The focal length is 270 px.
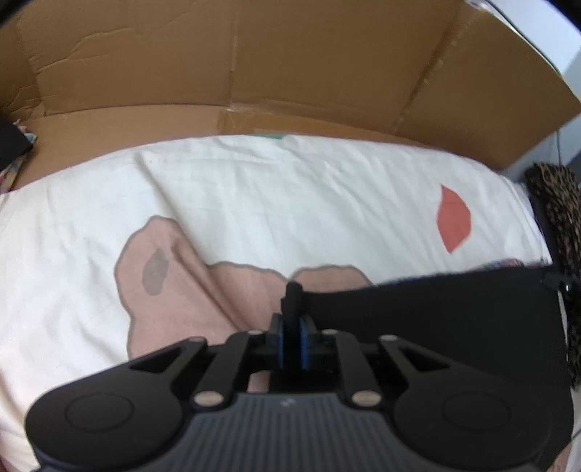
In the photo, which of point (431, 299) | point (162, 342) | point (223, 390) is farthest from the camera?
point (431, 299)

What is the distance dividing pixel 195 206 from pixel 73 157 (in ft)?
0.562

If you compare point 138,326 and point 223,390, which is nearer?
point 223,390

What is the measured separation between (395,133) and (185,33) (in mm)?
269

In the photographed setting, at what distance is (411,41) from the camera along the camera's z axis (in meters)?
0.183

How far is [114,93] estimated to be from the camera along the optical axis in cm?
23.9

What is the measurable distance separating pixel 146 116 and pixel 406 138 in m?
0.309

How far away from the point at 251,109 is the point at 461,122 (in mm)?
252

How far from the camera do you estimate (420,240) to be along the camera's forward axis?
0.701 feet

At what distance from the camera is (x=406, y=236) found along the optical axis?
0.697 ft

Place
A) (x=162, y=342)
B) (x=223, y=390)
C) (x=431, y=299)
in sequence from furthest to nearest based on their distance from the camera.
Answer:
(x=431, y=299), (x=162, y=342), (x=223, y=390)

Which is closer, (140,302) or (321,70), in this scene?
(140,302)

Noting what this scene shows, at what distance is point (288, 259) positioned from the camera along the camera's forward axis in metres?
0.182

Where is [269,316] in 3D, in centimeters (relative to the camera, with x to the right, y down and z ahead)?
(-1.0, 3.7, 16.3)

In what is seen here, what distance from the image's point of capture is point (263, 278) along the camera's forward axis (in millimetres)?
173

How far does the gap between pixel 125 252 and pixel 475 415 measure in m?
0.191

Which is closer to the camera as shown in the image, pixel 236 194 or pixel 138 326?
pixel 138 326

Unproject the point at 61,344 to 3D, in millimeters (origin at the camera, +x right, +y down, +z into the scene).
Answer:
(-141, 55, 120)

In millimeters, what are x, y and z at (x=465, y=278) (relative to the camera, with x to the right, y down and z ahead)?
(132, 17, 169)

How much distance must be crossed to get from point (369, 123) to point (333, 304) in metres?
0.233

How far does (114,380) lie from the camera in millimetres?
61

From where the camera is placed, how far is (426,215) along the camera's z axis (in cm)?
22.7

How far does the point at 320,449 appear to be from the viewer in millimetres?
44
